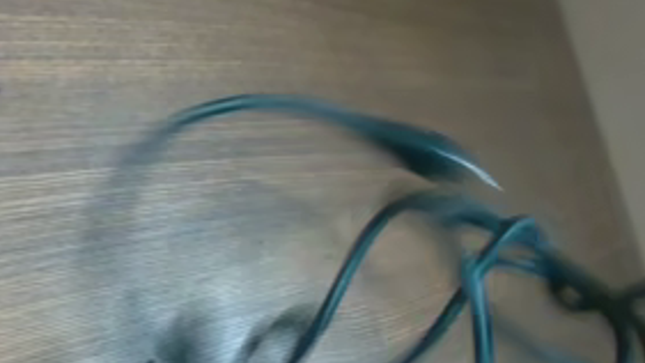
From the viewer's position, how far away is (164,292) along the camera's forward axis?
0.42 metres

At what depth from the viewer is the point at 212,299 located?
0.44m

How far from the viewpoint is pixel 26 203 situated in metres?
0.37

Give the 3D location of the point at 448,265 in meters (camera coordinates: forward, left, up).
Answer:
(0.617, -0.100, -0.069)

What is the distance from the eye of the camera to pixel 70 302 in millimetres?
374

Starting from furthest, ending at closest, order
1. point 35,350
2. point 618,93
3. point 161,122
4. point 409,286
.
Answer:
1. point 618,93
2. point 409,286
3. point 161,122
4. point 35,350

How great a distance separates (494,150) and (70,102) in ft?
1.42

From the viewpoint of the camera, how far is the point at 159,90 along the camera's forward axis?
0.46 meters

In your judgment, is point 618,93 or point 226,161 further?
point 618,93

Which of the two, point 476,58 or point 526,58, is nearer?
point 476,58

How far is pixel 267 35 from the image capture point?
54.0cm

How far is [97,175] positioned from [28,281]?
74 mm

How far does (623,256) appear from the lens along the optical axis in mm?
850

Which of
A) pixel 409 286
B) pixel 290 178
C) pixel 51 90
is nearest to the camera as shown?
pixel 51 90

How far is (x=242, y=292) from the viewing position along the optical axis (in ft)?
1.50

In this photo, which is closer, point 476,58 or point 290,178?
point 290,178

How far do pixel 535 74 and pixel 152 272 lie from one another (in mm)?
541

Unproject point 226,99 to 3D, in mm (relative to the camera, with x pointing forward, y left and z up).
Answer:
(493, 65, 54)

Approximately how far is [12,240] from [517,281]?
464 mm

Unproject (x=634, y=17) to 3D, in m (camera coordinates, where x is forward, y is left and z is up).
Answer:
(0.866, -0.340, 0.179)

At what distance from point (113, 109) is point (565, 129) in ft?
1.83

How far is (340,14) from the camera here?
0.61 m

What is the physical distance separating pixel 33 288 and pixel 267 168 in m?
0.19
